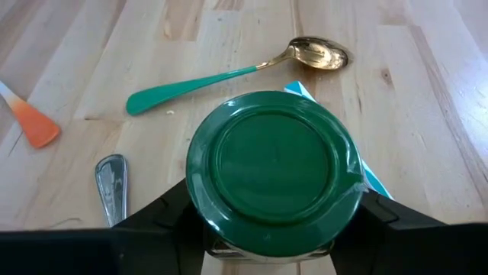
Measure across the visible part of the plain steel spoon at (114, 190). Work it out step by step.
Actual size ~ 1.9 cm
Opposite edges: (97, 190), (126, 190)
Size in the image = 126 - 97 = 29 px
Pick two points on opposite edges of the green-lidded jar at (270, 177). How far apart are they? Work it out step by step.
Actual size ~ 4.7 cm
Opposite edges: (186, 177), (366, 177)
Size in the image = 366 - 186 = 180 px
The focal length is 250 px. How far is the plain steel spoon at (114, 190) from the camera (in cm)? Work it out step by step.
Distance = focal length * actual size / size in the image = 250 * 1.9 / 29 = 16.4 cm
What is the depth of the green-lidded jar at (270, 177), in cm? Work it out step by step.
Distance = focal length * actual size / size in the image = 250 * 4.7 / 180 = 6.5 cm
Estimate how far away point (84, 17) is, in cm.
25.9
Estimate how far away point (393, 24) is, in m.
0.245
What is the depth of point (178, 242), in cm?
6.4
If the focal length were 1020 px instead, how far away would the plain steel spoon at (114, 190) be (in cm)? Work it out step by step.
Distance = focal length * actual size / size in the image = 1020 * 1.9 / 29 = 66.8 cm
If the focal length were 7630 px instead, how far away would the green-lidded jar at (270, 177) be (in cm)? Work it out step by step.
Distance = focal length * actual size / size in the image = 7630 * 4.7 / 180 = 199.2 cm
